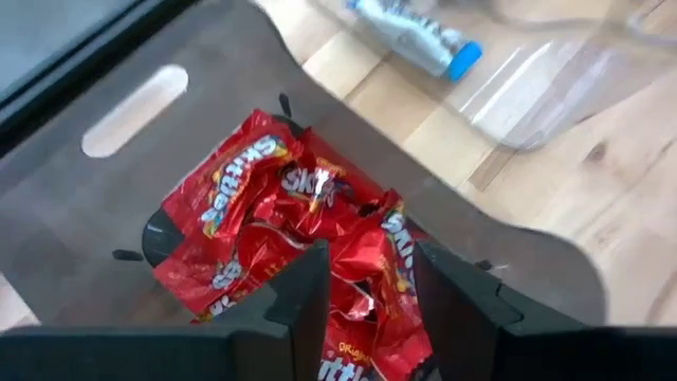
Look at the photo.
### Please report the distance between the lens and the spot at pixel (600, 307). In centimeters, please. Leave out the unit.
18.3

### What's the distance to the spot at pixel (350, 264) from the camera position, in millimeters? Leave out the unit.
162

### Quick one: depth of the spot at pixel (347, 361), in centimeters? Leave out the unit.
15.3

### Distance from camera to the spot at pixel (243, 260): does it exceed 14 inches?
No.

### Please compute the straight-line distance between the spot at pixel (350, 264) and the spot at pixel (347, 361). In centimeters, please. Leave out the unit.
4.3

